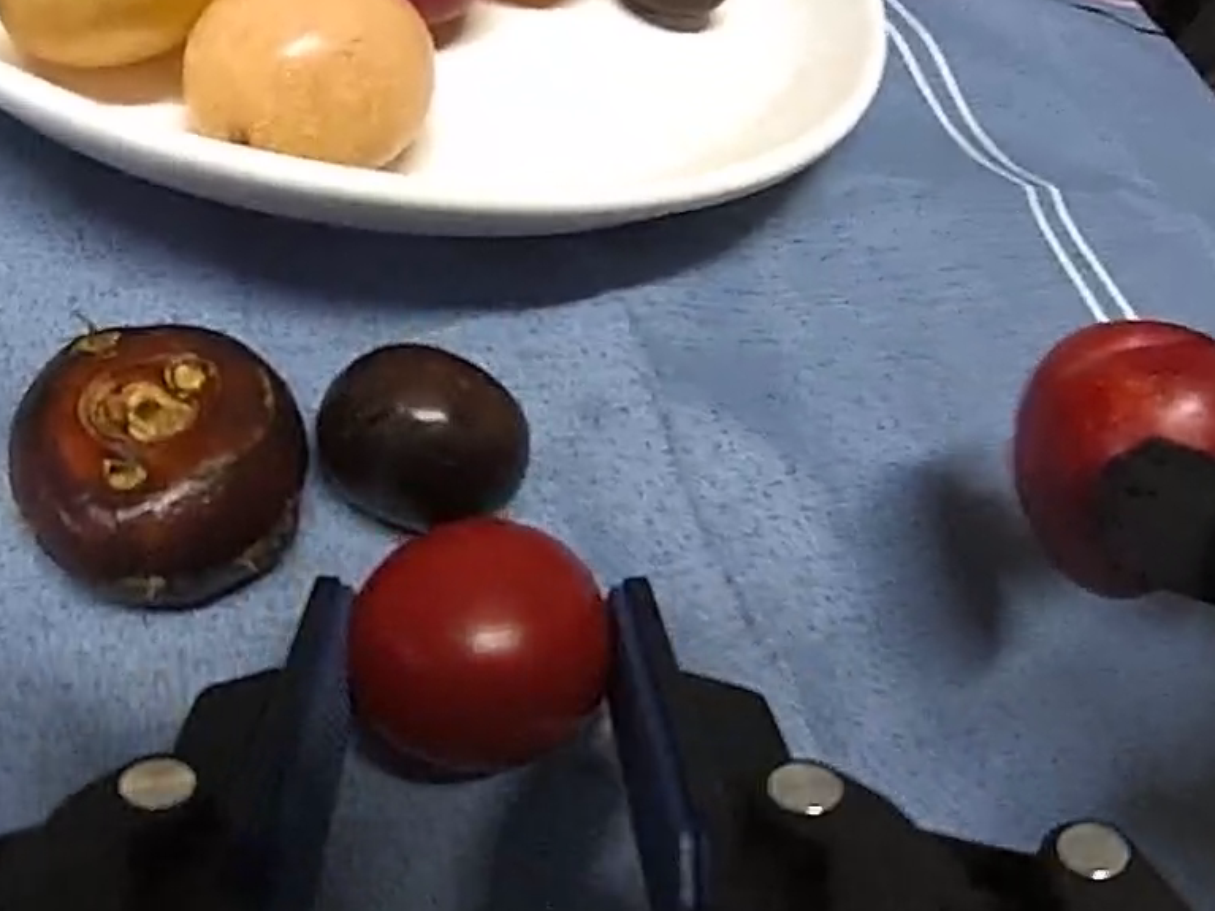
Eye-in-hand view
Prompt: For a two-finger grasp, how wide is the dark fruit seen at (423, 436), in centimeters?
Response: 3.0cm

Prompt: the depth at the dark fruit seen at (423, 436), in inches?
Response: 5.2in

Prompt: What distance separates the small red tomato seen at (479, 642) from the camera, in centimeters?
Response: 10.6cm

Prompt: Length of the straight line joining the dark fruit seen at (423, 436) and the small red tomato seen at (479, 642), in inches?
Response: 1.4in

